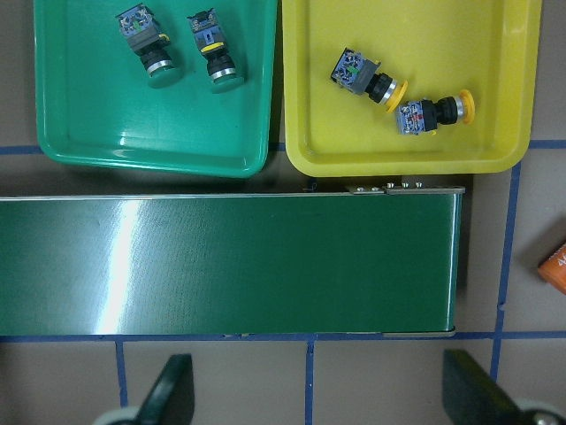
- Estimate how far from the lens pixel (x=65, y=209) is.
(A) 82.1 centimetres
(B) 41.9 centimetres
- (B) 41.9 centimetres
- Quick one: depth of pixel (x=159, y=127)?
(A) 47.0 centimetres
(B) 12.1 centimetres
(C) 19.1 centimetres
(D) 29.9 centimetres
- (A) 47.0 centimetres
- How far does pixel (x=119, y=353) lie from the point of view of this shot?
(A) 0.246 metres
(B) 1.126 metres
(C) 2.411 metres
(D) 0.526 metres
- (D) 0.526 metres
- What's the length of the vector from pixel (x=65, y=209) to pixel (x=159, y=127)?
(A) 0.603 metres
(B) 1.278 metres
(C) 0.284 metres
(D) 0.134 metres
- (D) 0.134 metres
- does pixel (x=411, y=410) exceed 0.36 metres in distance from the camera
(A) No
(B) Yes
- (B) Yes
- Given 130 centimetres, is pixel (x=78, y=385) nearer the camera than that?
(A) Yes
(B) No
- (A) Yes
